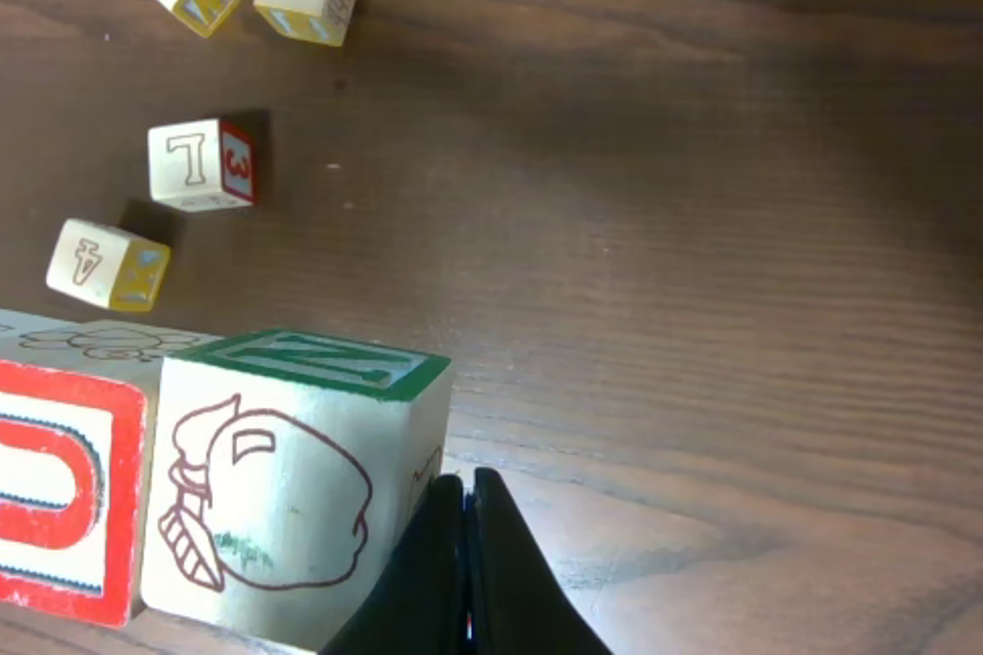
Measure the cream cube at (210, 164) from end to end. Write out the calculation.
True size ≈ 3.8 cm
Edge pixels: (151, 169), (251, 161)
Apparent size = √((251 - 151)² + (169 - 161)²) = 100 px
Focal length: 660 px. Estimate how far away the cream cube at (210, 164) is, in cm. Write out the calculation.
Distance from the camera = focal length × true size / apparent size = 660 × 3.8 / 100 = 25.1 cm
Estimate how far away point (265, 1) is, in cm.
25.1
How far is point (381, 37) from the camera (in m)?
0.273
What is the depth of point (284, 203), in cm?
27.6
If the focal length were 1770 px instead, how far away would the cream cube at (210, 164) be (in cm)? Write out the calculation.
Distance from the camera = focal length × true size / apparent size = 1770 × 3.8 / 100 = 67.3 cm
